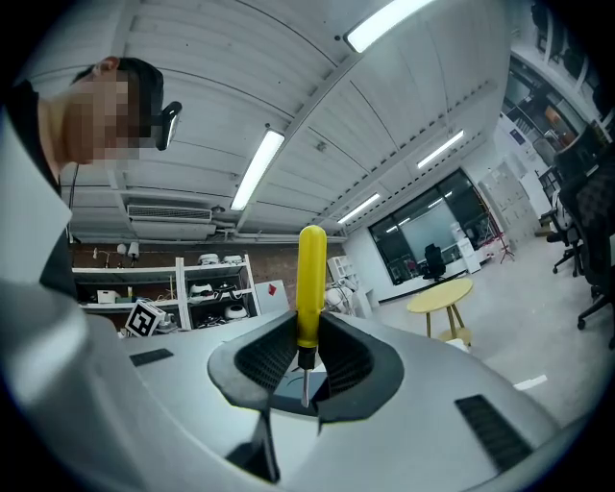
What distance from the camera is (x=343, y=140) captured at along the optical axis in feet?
6.265

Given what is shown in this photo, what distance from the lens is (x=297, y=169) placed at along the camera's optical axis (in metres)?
2.211

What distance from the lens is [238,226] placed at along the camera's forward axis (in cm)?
273.1

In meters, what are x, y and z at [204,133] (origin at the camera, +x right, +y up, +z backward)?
(-1.164, 1.213, -1.187)

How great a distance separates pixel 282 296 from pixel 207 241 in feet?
5.915

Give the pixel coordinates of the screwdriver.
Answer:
(309,289)

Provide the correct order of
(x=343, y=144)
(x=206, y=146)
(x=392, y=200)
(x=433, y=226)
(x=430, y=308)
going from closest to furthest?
(x=430, y=308), (x=206, y=146), (x=343, y=144), (x=433, y=226), (x=392, y=200)

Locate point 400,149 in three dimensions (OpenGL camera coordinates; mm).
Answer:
(1788, 1803, -2282)

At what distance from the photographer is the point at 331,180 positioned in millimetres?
2707

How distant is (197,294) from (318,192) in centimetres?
280.1

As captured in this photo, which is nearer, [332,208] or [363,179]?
[363,179]

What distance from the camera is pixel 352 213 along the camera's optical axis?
3452mm

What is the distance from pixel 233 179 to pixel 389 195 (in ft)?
14.037

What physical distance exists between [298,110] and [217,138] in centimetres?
99.0

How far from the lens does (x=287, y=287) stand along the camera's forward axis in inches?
130.75

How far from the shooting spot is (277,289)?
7.986 ft

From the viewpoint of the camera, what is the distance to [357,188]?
3022 millimetres

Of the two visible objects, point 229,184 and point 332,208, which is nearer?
point 229,184
